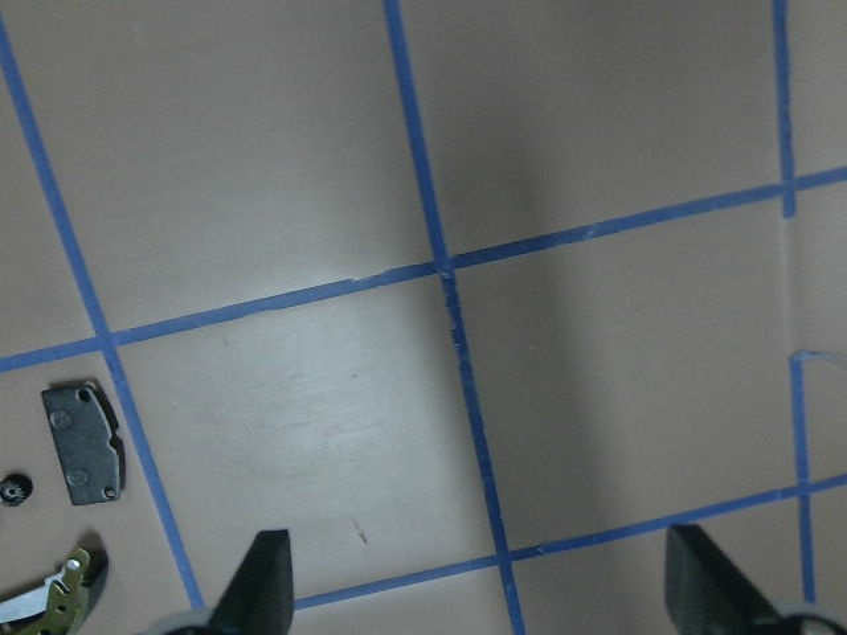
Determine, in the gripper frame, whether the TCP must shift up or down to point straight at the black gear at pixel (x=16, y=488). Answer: Down.
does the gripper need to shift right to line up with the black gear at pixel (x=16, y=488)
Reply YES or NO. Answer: NO.
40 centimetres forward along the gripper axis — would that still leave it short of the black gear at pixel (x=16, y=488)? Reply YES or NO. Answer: NO.
